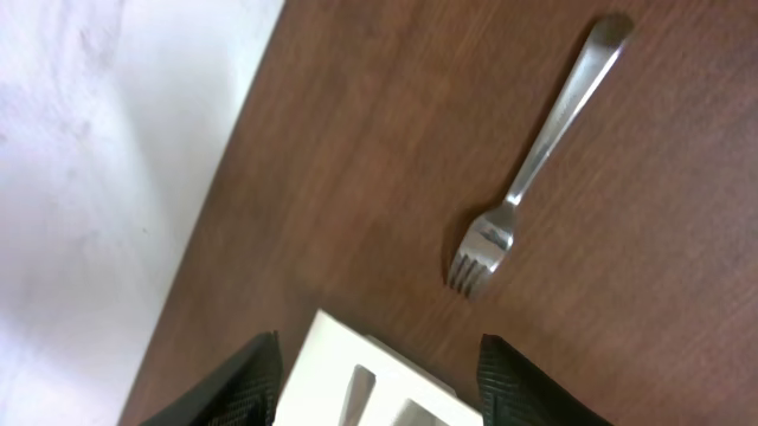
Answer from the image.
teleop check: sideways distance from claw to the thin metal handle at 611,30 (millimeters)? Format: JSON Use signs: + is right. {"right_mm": 129}
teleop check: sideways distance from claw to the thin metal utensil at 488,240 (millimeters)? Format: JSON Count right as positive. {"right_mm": 72}
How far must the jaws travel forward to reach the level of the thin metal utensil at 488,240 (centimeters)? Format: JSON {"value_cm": 14.7}
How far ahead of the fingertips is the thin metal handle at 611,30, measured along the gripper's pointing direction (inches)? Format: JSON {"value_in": 6.3}
